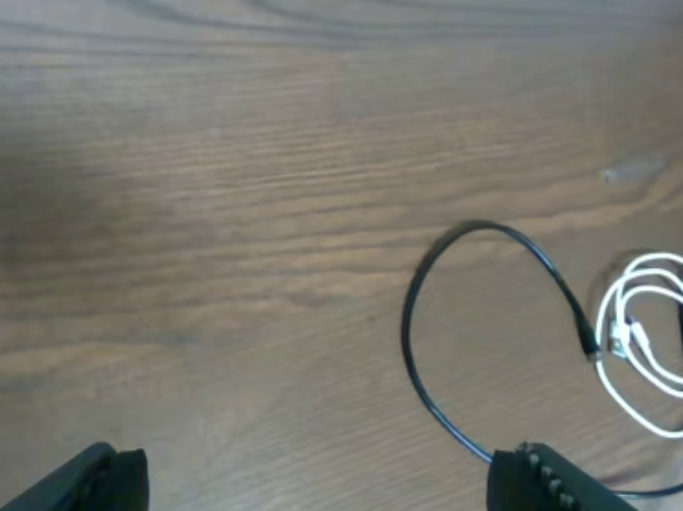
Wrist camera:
Identify whichever of pixel (580, 263) and pixel (46, 508) lies farther from the camera. Pixel (580, 263)
Identify whichever of pixel (593, 497) and pixel (321, 217) lies farther from the camera. Pixel (321, 217)
Identify whichever of pixel (472, 177) and pixel (124, 355) lies farther from the camera. Pixel (472, 177)
How far off is pixel (472, 370) from whoever took this picture? A rough figure will do. 394 millimeters
Estimate the real-world distance between pixel (472, 370) and pixel (321, 217). A rough figure will do. 141 millimeters
need distance pixel (472, 177) to pixel (124, 355)
A rough figure will do. 284 millimeters
What is the Euclidean distance between pixel (593, 497) and pixel (46, 508)? A rough figure will do. 66 millimeters
